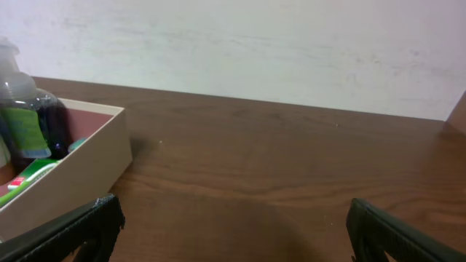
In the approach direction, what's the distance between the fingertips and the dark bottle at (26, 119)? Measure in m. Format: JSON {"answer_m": 0.203}
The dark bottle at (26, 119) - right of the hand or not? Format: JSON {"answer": false}
